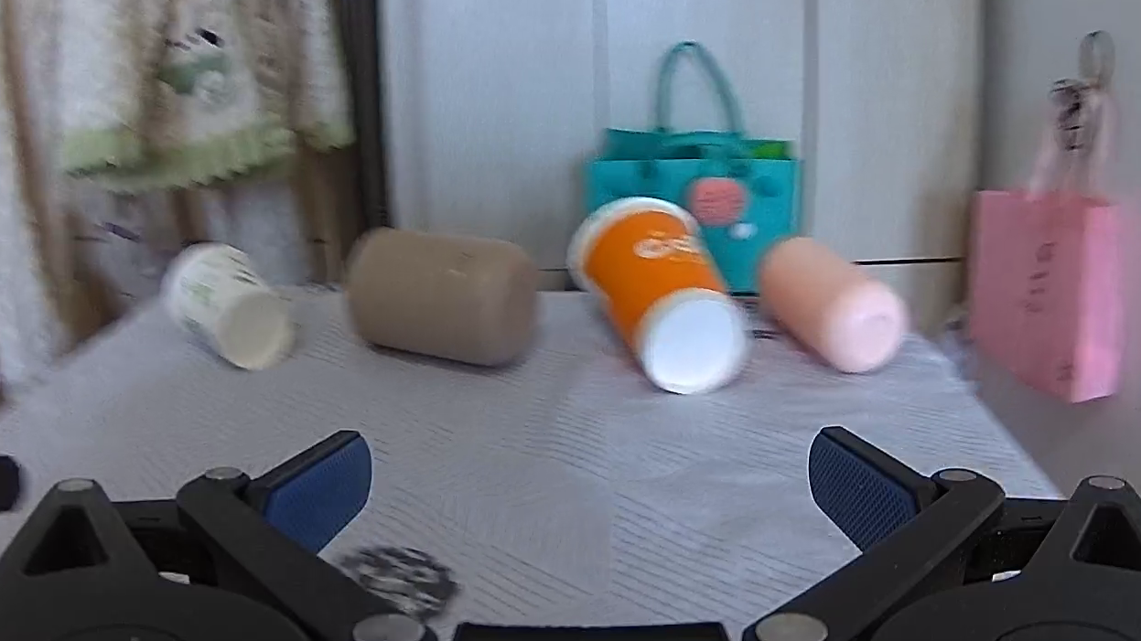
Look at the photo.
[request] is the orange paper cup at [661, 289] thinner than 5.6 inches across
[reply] yes
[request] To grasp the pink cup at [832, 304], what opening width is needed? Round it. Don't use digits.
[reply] two inches
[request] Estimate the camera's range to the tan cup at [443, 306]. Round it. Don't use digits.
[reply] fifteen inches
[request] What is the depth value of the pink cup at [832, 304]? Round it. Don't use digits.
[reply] fifteen inches
